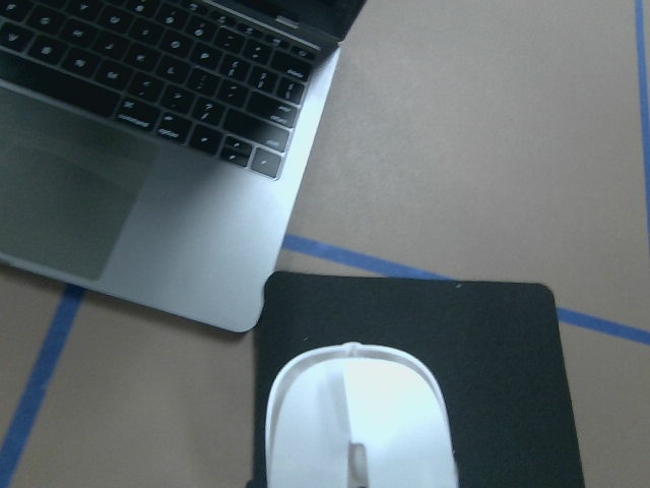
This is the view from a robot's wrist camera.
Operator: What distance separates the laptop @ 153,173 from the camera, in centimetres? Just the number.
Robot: 26.6
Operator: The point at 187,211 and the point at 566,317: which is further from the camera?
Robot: point at 566,317
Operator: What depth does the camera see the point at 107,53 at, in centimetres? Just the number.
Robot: 27.8
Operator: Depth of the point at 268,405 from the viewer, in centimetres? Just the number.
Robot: 25.3
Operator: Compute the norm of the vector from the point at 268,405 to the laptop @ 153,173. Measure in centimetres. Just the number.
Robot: 14.3
